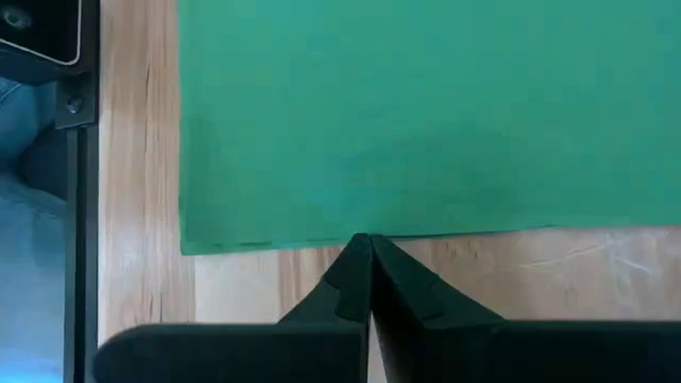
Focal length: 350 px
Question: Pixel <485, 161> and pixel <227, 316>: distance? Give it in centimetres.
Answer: 10.0

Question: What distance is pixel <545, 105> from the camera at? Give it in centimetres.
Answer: 9.8

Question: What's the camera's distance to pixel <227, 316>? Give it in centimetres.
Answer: 12.1

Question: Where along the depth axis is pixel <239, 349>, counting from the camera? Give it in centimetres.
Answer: 3.5

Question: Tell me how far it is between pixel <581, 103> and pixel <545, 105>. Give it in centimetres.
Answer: 0.9

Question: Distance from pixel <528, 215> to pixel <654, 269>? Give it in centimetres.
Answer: 3.2

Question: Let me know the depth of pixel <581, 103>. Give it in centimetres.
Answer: 9.6

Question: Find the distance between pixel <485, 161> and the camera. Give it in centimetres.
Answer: 10.2

